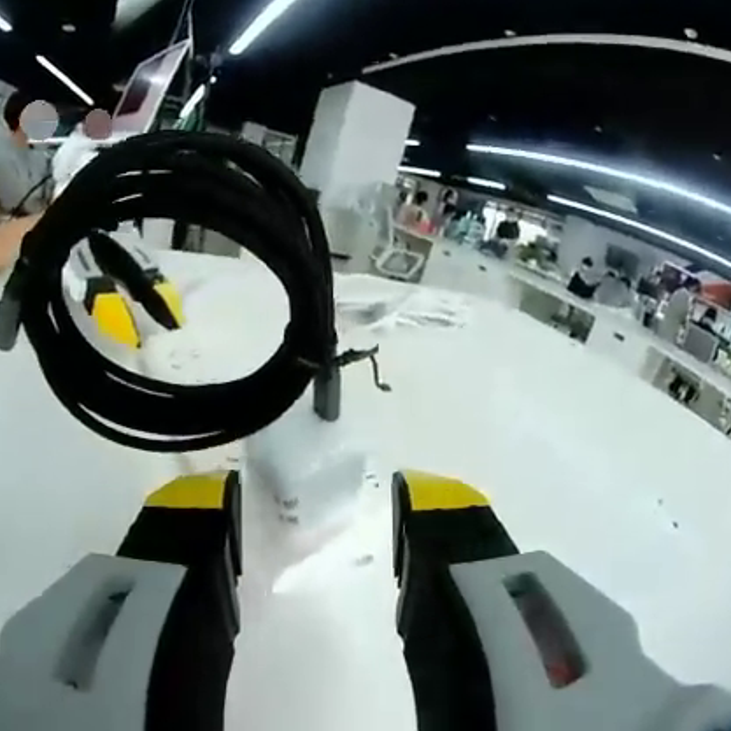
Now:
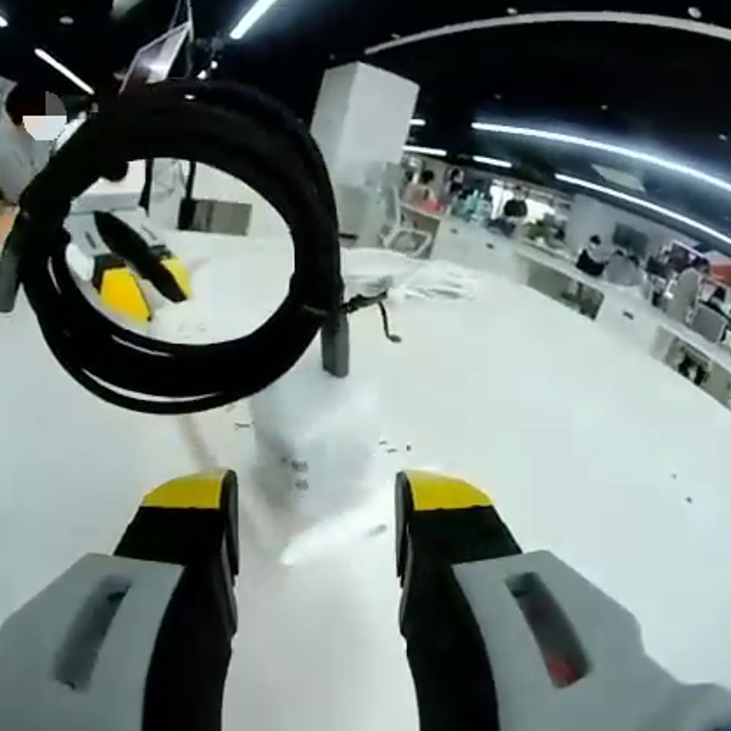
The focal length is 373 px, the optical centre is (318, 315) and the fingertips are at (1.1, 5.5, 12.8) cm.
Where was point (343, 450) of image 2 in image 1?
[332, 487]
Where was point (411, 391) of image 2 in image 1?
[401, 422]
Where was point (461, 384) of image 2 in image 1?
[451, 414]
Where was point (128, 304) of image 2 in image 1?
[120, 330]
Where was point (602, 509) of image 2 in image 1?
[588, 534]
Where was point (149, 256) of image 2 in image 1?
[142, 280]
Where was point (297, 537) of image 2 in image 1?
[287, 569]
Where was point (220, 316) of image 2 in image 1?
[212, 343]
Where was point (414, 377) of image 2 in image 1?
[406, 405]
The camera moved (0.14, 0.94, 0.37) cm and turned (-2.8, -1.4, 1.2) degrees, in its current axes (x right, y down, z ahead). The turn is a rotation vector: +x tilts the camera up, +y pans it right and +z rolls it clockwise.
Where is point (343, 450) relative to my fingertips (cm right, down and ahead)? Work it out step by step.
In image 1: (332, 487)
Lens distortion: too large to triangulate
Depth by eye ≈ 12.8 cm
Right of the camera ≈ 0.9 cm
Down from the camera ≈ 4.9 cm
Offset = (right, down, depth) − fingertips = (0.9, 4.9, 12.8) − (1.1, 5.5, 12.8) = (-0.2, -0.6, 0.0) cm
Would closing now pinch that exact spot? yes
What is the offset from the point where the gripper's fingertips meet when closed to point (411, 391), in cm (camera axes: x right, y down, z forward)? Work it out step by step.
In image 1: (401, 422)
Lens distortion: too large to triangulate
Depth by eye ≈ 27.9 cm
Right of the camera ≈ 7.2 cm
Down from the camera ≈ 5.9 cm
Offset = (right, down, depth) − fingertips = (7.2, 5.9, 27.9) − (1.1, 5.5, 12.8) = (6.1, 0.4, 15.1) cm
Would closing now pinch that exact spot? no
